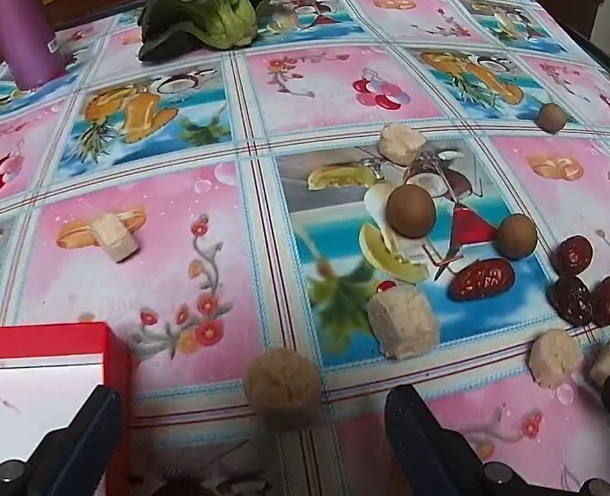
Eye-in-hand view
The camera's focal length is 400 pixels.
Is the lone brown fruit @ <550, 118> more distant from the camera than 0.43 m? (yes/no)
no
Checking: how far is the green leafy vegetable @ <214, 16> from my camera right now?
roughly 0.295 m
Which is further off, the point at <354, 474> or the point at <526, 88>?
the point at <526, 88>
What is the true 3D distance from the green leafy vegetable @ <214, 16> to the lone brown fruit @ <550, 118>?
roughly 0.278 m
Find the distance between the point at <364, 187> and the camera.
roughly 0.209 m
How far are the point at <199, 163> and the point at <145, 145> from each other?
roughly 0.047 m
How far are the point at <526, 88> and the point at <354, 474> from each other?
roughly 0.343 m
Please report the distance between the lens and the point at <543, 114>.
roughly 0.247 m
